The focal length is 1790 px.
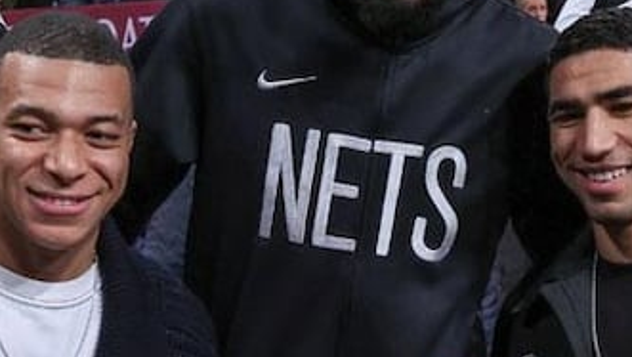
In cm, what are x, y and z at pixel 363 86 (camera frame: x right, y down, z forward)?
(7, -14, 276)

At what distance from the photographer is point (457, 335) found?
2.78 m

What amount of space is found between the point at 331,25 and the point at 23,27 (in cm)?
49

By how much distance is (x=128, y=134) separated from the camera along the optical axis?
255cm

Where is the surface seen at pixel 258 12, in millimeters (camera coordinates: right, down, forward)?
(-90, -261, 2809)

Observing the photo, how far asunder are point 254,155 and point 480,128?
0.35 metres

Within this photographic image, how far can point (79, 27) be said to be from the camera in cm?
256

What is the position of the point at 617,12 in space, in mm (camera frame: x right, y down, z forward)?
(469, -258, 2784)

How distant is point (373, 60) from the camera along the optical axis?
2764 millimetres

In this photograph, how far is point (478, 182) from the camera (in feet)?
9.07

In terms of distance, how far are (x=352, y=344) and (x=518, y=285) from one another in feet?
0.95

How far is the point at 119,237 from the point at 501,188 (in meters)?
0.60

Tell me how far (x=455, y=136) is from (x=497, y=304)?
31 centimetres

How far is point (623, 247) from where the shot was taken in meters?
2.70

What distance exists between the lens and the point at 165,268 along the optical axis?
9.13 feet

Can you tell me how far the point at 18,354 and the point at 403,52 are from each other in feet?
2.50

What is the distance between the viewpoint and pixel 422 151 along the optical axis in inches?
108

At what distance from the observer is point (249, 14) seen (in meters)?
2.81
